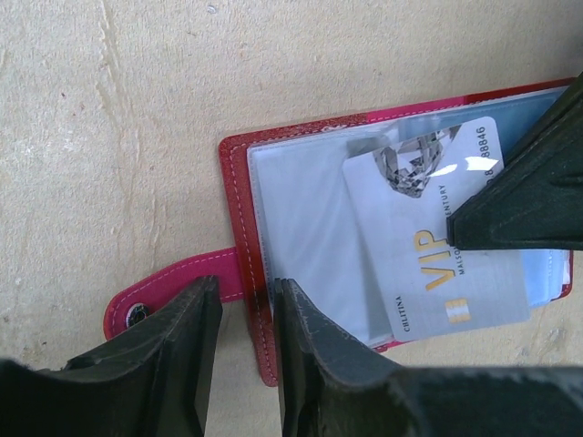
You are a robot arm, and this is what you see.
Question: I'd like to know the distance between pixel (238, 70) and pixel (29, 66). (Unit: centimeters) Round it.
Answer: The distance is about 7 cm.

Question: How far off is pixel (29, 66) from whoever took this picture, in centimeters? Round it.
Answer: 12 cm, roughly.

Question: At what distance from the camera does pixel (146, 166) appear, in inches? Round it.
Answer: About 5 in from the camera.

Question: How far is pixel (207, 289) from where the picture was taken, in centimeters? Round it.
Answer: That's 13 cm.

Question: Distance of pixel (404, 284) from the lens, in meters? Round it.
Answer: Approximately 0.16 m.

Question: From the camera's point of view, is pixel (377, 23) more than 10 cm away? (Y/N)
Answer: Y.

